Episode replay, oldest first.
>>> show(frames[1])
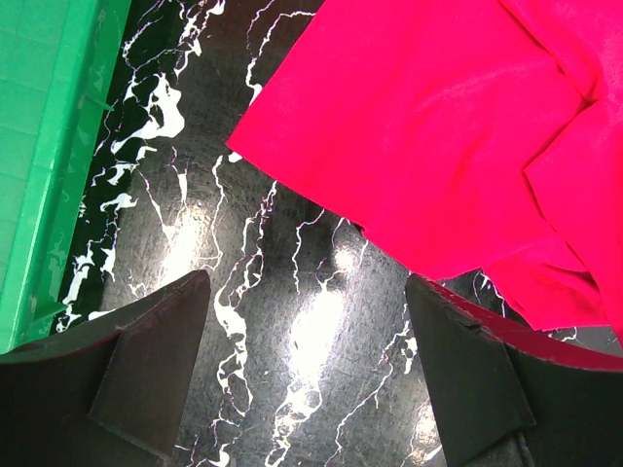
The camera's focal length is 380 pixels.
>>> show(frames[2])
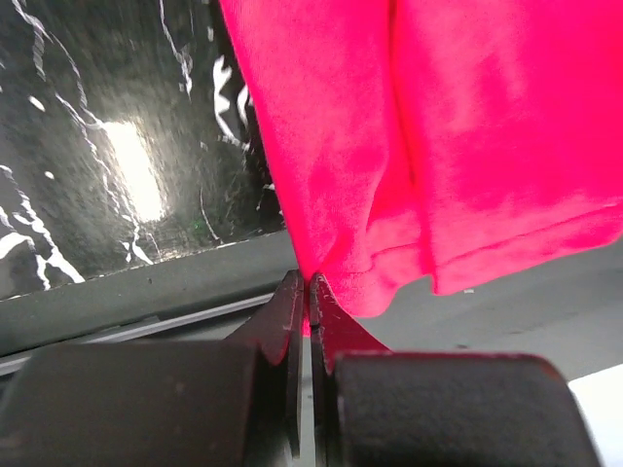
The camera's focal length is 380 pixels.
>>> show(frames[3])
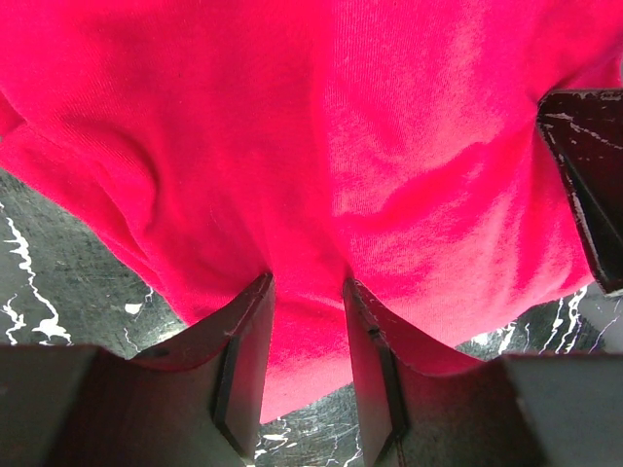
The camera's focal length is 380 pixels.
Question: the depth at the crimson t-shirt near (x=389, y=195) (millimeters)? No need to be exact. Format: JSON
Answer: {"result_mm": 144}

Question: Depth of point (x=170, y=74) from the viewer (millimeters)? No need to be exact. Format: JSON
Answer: {"result_mm": 110}

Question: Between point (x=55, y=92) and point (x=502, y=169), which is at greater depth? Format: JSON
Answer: {"result": "point (x=502, y=169)"}

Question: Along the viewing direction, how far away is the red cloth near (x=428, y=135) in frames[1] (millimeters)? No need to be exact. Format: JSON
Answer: {"result_mm": 251}

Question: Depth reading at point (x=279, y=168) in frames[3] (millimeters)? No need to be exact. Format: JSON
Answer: {"result_mm": 128}

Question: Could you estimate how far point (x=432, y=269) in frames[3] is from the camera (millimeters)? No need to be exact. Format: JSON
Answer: {"result_mm": 160}

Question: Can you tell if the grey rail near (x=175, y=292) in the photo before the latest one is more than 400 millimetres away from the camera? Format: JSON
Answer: {"result": false}

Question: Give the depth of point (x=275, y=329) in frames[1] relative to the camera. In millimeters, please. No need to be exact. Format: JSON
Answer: {"result_mm": 256}

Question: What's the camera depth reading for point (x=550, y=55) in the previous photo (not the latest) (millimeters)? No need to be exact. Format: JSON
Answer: {"result_mm": 176}

